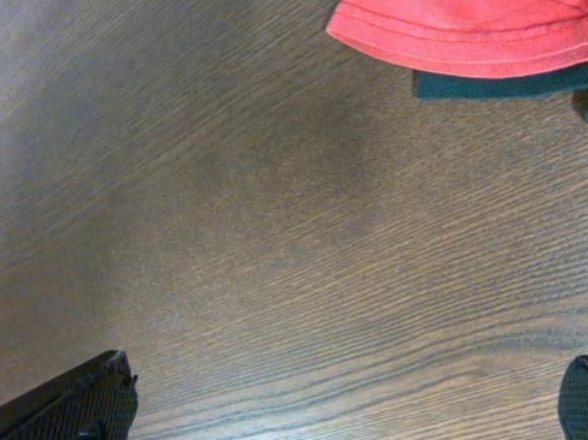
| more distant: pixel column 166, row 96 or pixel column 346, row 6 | Pixel column 166, row 96 |
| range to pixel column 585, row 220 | 188 mm |
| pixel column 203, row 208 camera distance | 287 mm |
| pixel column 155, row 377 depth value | 314 mm |
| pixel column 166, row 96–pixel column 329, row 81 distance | 112 mm |
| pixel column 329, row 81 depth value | 243 mm |
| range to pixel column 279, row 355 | 267 mm |
